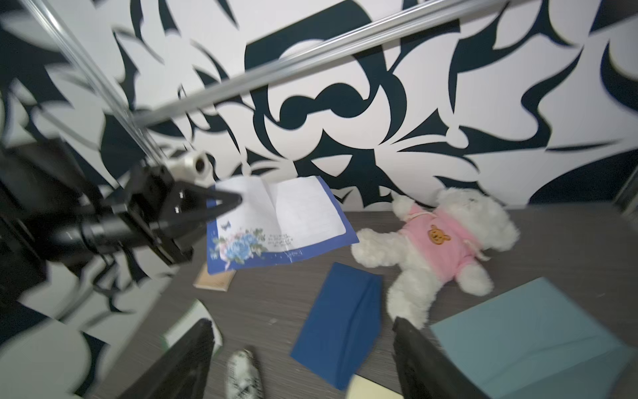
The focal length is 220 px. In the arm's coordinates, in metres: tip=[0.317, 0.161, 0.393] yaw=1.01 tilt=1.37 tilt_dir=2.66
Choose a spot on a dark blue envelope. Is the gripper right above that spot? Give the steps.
Dark blue envelope: at (341, 328)
Spot straight below the gripper: below the picture
Gap right in the picture ≈ -0.062 m
Gap up in the picture ≈ 0.159 m
Picture right, in the arm's axes = (cos(yaw), sin(yaw)) = (cos(1.01), sin(1.01)) = (0.532, 0.847)
Picture up, in the arm's axes = (-sin(yaw), cos(yaw)) = (-0.847, 0.532)
Move = gap right · picture right + gap up · picture up = -0.062 · (0.532, 0.847) + 0.159 · (-0.847, 0.532) = (-0.168, 0.032) m
New position = tip + move = (0.317, 0.161) + (-0.168, 0.032) = (0.149, 0.193) m
Distance to move = √((-0.168)² + 0.032²) = 0.171 m
Lined up (within 0.02 m)? 0.171 ≥ 0.02, so no
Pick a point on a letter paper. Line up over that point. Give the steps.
Letter paper: at (276, 221)
Spot straight below the gripper: below the picture
Gap right in the picture ≈ -0.066 m
Gap up in the picture ≈ 0.152 m
Picture right, in the arm's axes = (cos(yaw), sin(yaw)) = (cos(1.01), sin(1.01)) = (0.532, 0.847)
Picture up, in the arm's axes = (-sin(yaw), cos(yaw)) = (-0.847, 0.532)
Move = gap right · picture right + gap up · picture up = -0.066 · (0.532, 0.847) + 0.152 · (-0.847, 0.532) = (-0.164, 0.025) m
New position = tip + move = (0.317, 0.161) + (-0.164, 0.025) = (0.153, 0.186) m
Distance to move = √((-0.164)² + 0.025²) = 0.166 m
Lined up before the move (within 0.02 m)? 0.166 ≥ 0.02, so no
